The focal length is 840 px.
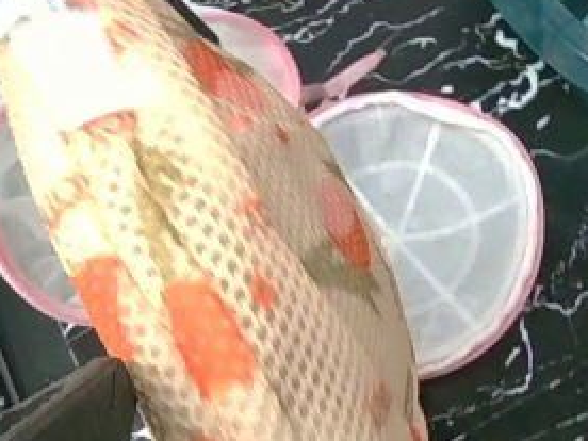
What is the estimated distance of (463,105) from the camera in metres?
0.448

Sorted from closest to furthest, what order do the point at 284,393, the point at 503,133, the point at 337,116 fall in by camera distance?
the point at 284,393
the point at 503,133
the point at 337,116

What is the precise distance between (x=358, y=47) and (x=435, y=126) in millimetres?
90

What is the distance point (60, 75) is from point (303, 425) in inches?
3.14

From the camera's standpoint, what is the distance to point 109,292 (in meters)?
0.151

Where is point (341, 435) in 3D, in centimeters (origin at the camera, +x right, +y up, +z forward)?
(0.8, -3.8, 14.4)

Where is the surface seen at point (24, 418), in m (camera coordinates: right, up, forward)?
(-0.038, -0.028, 0.118)

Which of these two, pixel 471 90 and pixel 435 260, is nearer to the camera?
pixel 435 260

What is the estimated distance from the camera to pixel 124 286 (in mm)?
150

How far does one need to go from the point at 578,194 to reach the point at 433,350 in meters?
0.120

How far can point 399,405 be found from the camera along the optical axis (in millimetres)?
168

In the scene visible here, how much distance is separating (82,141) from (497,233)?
0.976 ft

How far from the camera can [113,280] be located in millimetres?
150

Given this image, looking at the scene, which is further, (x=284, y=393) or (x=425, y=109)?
(x=425, y=109)

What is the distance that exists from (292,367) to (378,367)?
26mm

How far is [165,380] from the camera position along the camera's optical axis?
14.3 cm

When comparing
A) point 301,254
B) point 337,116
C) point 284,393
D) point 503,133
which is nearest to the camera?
point 284,393

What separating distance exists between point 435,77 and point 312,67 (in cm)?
7.6

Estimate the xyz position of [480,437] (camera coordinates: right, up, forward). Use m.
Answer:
(0.090, -0.105, 0.390)

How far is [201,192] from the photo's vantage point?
0.154m

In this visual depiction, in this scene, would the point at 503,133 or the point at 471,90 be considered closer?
the point at 503,133

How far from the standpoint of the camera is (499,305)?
15.65 inches

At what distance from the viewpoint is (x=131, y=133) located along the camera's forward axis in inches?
6.23
